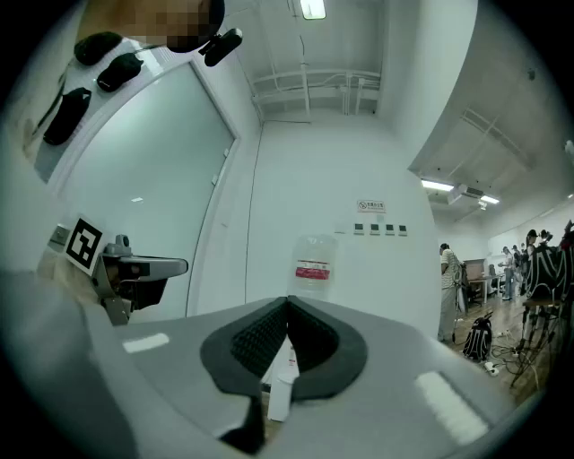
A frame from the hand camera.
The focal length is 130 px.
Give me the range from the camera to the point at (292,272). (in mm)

843 mm.

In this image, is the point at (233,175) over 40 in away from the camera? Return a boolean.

True

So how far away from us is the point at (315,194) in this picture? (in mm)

Roughly 1209 mm from the viewpoint.

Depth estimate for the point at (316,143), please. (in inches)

56.5 in.

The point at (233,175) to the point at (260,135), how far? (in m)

Around 0.859 m.

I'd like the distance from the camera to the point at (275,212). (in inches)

Approximately 47.6 in.

